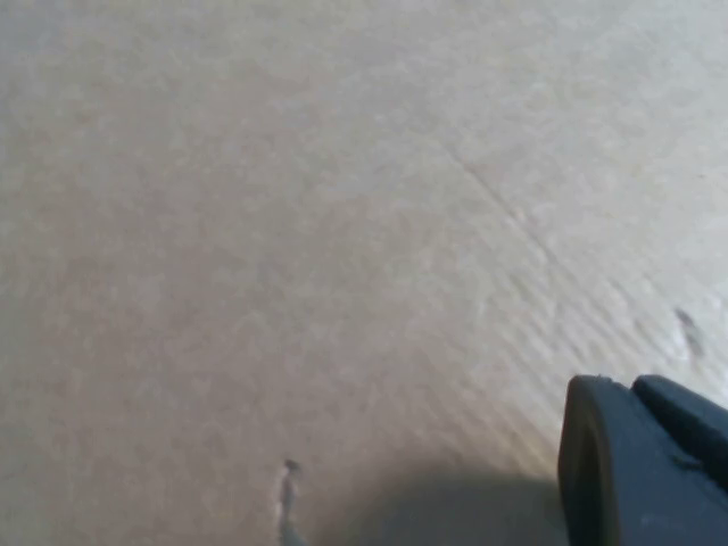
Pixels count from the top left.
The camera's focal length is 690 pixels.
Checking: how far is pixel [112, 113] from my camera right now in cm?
Approximately 11.4 cm.
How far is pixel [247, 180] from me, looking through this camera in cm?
Depth: 11.2 cm.
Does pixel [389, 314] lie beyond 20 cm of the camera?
no
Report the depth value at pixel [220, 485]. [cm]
8.9 cm, roughly.
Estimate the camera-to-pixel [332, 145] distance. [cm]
Estimated at 11.9 cm.
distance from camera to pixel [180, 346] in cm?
Approximately 9.7 cm.
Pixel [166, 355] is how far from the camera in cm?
About 9.6 cm.
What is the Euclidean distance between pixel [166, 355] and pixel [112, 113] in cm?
4.4 cm or so.
